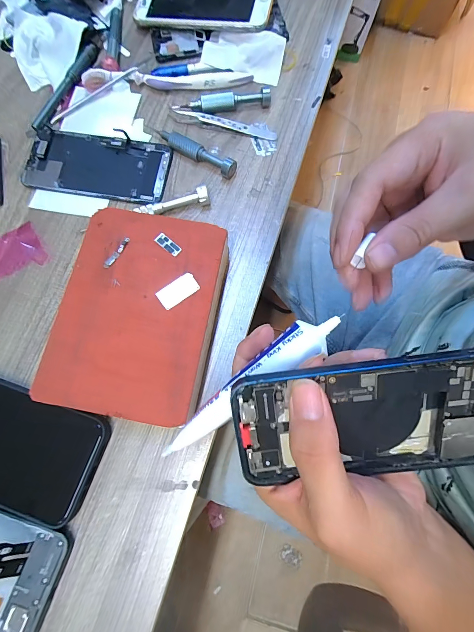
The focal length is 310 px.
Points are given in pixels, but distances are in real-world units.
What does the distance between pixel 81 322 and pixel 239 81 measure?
30.8 cm

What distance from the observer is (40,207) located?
1.008ft

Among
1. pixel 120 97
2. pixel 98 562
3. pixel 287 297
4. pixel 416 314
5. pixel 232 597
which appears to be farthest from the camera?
pixel 232 597

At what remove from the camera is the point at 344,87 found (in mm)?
1307

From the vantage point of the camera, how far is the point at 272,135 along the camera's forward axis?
0.33 meters

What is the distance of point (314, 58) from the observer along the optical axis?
35.3cm

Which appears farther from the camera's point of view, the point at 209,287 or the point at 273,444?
the point at 209,287

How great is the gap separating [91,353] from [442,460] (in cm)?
23.3

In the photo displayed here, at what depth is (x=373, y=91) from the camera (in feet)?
4.22

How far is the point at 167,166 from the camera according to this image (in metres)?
0.32

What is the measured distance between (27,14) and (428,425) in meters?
0.56

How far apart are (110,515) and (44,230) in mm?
259

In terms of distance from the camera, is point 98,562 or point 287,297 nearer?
point 98,562

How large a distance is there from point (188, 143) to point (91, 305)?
19.0cm

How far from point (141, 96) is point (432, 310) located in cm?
41.7

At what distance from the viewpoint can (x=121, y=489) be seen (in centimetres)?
24.0

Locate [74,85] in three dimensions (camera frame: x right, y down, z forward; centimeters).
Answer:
(-18.1, -25.6, 34.5)

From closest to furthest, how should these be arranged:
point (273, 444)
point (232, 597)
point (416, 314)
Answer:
1. point (273, 444)
2. point (416, 314)
3. point (232, 597)

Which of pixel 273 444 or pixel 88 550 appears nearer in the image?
pixel 273 444

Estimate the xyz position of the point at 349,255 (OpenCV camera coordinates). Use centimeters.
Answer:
(6.7, -3.6, 18.3)

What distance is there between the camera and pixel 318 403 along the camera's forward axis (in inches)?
5.83

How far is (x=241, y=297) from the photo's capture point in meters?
0.28

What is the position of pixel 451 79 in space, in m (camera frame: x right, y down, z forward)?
(0.889, -0.980, 1.285)
